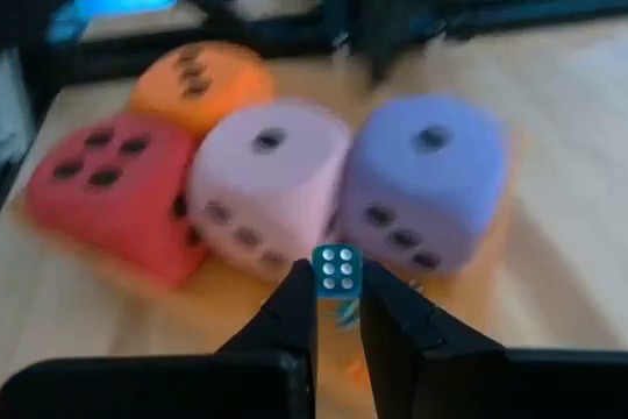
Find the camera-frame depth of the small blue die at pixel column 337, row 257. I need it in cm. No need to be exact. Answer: Along the camera's viewing axis, the small blue die at pixel column 337, row 257 is 10 cm out.
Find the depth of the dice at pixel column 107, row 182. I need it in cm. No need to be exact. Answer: Along the camera's viewing axis, the dice at pixel column 107, row 182 is 20 cm out.
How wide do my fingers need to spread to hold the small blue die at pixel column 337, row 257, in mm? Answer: The small blue die at pixel column 337, row 257 measures 12 mm across.
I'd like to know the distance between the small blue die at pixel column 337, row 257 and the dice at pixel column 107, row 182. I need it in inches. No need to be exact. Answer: A straight line from the small blue die at pixel column 337, row 257 to the dice at pixel column 107, row 182 would be 6 in long.
